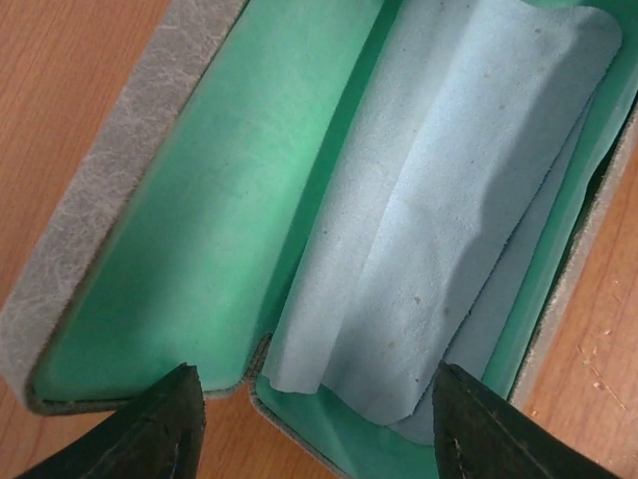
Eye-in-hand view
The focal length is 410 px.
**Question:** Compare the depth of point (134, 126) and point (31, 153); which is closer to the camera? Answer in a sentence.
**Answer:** Point (134, 126) is closer to the camera.

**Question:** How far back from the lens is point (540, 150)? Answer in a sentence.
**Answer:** It's about 5.0 inches away.

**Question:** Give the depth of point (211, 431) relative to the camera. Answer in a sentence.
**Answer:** The depth is 5.2 inches.

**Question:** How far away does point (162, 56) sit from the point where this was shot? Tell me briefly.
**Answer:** Depth: 2.6 inches.

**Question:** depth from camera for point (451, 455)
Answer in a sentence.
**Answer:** Point (451, 455) sits about 3.3 inches away.

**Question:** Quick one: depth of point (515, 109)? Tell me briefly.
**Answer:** Close to 5.1 inches.

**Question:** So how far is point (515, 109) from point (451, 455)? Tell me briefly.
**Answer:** About 4.0 inches apart.

